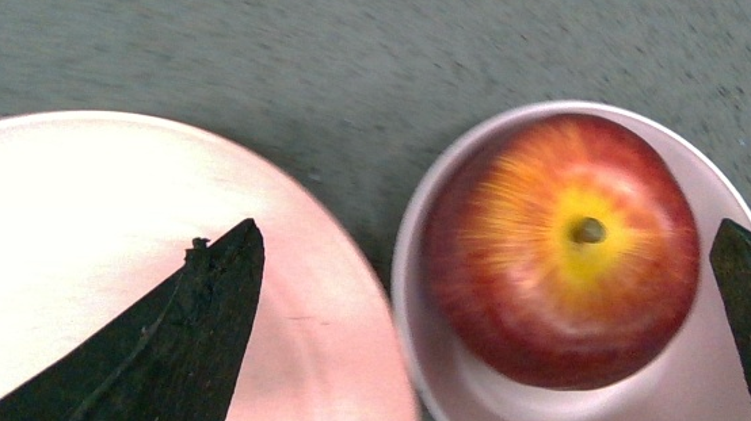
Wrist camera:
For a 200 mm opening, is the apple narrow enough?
yes
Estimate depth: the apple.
137 mm
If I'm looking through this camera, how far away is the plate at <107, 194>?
189 mm
